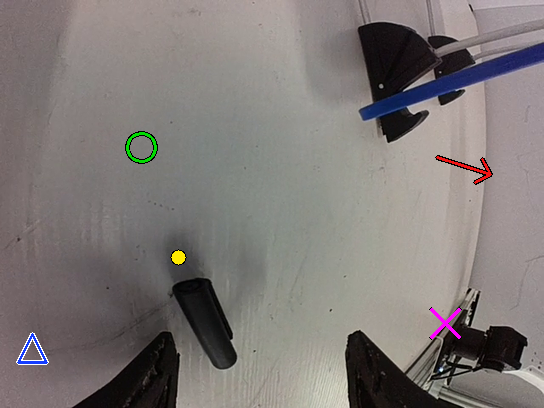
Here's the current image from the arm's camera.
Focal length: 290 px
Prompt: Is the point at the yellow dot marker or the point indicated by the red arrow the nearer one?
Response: the point at the yellow dot marker

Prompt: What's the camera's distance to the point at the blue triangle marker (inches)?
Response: The point at the blue triangle marker sits about 2.5 in away.

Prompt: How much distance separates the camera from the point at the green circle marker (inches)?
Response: The depth is 3.3 in.

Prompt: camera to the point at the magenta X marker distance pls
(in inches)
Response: It's 17.2 in away.

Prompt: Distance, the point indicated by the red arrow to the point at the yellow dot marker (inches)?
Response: 28.9 in or so.

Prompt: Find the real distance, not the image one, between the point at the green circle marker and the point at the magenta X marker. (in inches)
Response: That's roughly 22.6 in.

